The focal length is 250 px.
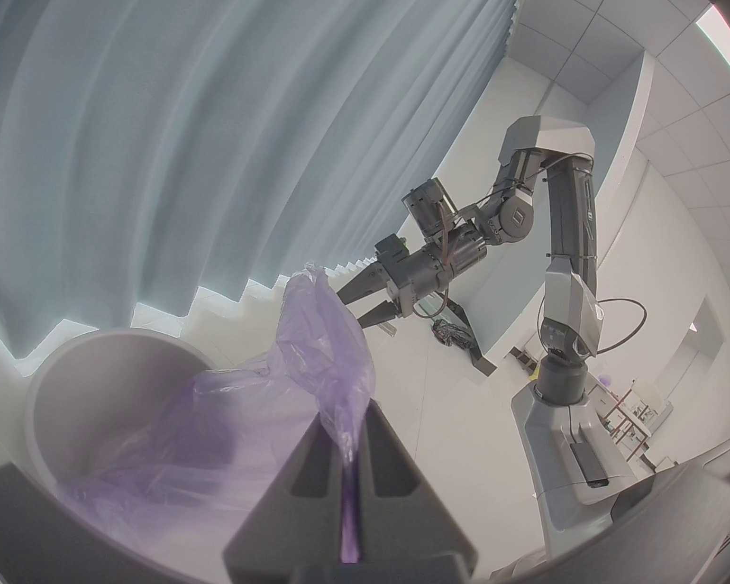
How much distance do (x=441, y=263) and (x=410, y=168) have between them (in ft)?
4.364

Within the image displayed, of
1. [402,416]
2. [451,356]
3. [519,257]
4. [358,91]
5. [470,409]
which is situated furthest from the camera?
[519,257]

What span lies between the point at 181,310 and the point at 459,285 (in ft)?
8.090

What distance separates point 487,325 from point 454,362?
1.711 feet

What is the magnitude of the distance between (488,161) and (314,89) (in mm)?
2291

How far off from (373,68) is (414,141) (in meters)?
0.664

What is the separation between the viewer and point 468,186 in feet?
7.335

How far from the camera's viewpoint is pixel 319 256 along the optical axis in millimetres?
1087

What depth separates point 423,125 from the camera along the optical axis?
1.117m

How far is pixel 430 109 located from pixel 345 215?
2.432 feet

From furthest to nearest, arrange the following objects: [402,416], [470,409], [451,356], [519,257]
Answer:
[519,257] > [451,356] > [470,409] > [402,416]

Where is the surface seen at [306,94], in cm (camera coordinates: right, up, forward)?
(-13.1, 46.8, 46.2)

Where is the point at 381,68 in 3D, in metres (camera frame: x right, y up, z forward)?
(0.066, 0.677, 0.574)

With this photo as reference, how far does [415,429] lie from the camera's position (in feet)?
2.462

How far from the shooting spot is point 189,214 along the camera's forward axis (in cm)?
39.4

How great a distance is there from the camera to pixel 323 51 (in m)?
0.417

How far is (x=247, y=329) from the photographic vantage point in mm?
754

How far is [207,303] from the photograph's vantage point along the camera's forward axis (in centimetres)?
70.6

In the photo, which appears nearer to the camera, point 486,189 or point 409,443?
point 409,443

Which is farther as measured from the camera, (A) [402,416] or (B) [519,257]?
(B) [519,257]

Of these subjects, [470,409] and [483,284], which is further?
[483,284]

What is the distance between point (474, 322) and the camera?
1.987m

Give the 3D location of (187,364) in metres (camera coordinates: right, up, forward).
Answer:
(-0.186, -0.080, 0.217)
